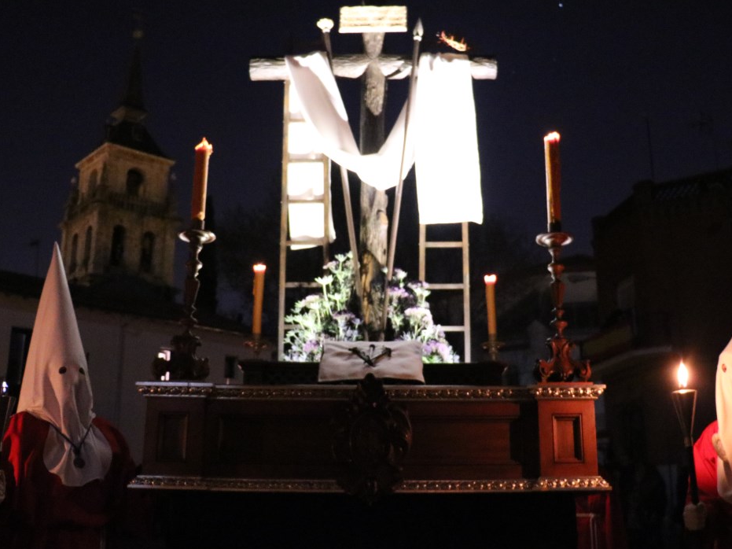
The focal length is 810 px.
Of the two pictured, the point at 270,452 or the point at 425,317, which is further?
the point at 425,317

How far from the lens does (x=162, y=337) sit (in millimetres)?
25155

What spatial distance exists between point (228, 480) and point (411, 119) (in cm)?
335

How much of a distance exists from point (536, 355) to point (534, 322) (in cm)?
130

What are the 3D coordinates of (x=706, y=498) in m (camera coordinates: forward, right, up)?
(4.31, 1.83, -1.20)

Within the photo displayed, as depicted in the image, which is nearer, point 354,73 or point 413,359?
point 413,359

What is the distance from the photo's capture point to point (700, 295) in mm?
19433

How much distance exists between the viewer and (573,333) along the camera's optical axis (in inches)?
1203

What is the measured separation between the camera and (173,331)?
25770 millimetres

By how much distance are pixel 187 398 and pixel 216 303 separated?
3176 cm

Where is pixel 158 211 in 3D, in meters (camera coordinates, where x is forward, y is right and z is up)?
(50.65, -12.91, 3.95)

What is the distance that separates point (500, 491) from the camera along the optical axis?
3915 mm

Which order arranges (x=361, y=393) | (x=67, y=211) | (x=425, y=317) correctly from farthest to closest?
(x=67, y=211) → (x=425, y=317) → (x=361, y=393)

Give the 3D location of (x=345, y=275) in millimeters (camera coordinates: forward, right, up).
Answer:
(6066, -153, -8)

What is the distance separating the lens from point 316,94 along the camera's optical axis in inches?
257

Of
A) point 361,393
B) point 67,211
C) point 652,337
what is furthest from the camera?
point 67,211

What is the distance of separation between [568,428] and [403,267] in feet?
49.1

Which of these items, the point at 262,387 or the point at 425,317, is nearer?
the point at 262,387

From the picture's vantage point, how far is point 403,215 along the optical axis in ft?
65.0

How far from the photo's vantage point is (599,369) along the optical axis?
2250 centimetres

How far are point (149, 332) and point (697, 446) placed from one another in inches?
863

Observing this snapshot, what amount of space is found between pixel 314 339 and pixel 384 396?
1.62m

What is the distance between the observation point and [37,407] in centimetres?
417
